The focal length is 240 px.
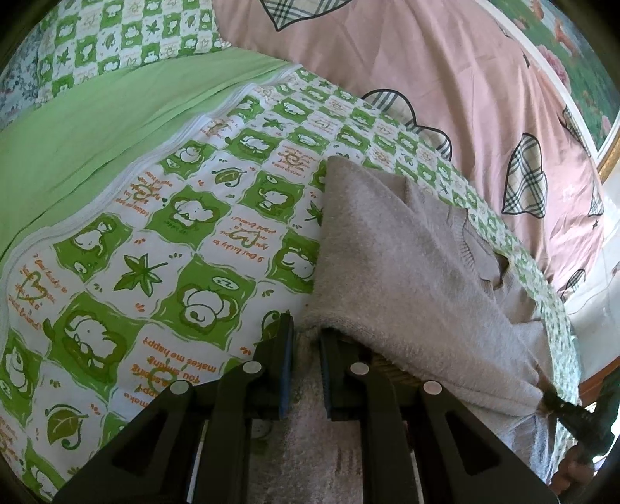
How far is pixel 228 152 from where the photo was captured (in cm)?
17.7

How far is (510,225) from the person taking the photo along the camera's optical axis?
0.42 meters

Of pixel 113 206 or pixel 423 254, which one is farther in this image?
pixel 423 254

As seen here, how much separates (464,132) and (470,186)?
106 mm

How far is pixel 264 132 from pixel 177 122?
0.278ft

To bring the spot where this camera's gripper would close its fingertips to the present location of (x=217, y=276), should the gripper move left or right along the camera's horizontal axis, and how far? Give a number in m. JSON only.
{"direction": "left", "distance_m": 0.047}

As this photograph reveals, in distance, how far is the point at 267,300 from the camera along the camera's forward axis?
12.9cm

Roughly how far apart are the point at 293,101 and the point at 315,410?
1.035 feet

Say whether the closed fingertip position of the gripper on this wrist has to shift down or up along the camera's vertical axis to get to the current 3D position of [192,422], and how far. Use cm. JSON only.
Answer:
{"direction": "down", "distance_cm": 1.8}

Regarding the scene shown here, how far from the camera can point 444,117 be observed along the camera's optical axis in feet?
1.04

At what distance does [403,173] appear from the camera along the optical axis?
10.77 inches

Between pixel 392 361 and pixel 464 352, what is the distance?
0.236ft

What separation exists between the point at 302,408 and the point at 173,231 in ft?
0.38

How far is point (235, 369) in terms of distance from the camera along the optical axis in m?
0.08

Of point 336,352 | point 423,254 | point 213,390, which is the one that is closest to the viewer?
point 213,390

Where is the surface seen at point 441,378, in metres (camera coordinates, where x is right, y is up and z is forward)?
(0.086, -0.074, 0.119)

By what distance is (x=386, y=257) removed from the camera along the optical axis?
155 mm

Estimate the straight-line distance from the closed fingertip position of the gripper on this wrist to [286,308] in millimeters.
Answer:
13

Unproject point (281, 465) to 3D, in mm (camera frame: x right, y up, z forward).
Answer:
(-10, -90, 76)

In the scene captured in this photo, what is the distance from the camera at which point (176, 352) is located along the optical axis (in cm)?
9.1

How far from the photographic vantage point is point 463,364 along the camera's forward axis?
0.422 ft

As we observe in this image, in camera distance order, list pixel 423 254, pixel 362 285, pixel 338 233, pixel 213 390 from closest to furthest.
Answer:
pixel 213 390 < pixel 362 285 < pixel 338 233 < pixel 423 254

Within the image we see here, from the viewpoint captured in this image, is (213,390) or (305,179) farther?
(305,179)

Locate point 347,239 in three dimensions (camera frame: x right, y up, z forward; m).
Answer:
(0.028, 0.014, 0.155)

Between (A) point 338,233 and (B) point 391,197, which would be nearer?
(A) point 338,233

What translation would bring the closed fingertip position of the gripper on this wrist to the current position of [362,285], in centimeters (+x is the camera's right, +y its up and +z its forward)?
(3.3, 2.1, 0.2)

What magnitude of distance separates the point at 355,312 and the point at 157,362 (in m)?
0.10
